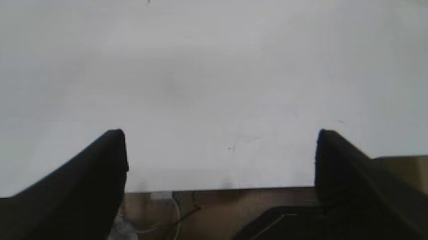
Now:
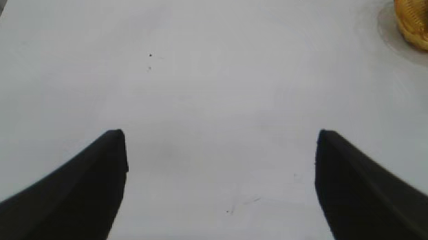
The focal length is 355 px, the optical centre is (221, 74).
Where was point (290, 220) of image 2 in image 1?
[289, 157]
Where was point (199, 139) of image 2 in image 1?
[202, 77]
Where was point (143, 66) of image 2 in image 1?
out of view
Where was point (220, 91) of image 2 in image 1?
[224, 26]
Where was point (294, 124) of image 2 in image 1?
[300, 63]
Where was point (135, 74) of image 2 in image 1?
[134, 7]
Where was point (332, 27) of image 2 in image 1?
out of view
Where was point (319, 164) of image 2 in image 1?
on the gripper
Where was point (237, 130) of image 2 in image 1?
[241, 68]
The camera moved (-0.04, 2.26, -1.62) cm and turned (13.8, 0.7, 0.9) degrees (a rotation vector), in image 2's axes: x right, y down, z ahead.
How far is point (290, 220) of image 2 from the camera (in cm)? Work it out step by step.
Same point in image 1: (289, 157)
Lens distortion: small
With the camera's turn undone = (289, 157) rotated by (-13.8, -0.7, -0.9) degrees = (293, 253)
Shift in y = 253 - 220 = 33 px
Pixels from centre = 253 - 74 = 179 px
Depth = (focal length * move down - pixels from centre * move ahead) / shift = (355 * 2.26 - 179 * (-1.62)) / 33 = (802.3 - (-289.98)) / 33 = 1092.28 / 33 = 33.1 cm
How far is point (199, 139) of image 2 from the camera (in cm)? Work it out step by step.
Same point in image 1: (202, 77)
Lens distortion: small
With the camera's turn undone = (202, 77) rotated by (-13.8, -0.7, -0.9) degrees = (198, 165)
Shift in y = 165 - 139 = 26 px
Pixels from centre = 165 - 74 = 91 px
Depth = (focal length * move down - pixels from centre * move ahead) / shift = (355 * 2.26 - 91 * (-1.62)) / 26 = (802.3 - (-147.42)) / 26 = 949.72 / 26 = 36.5 cm
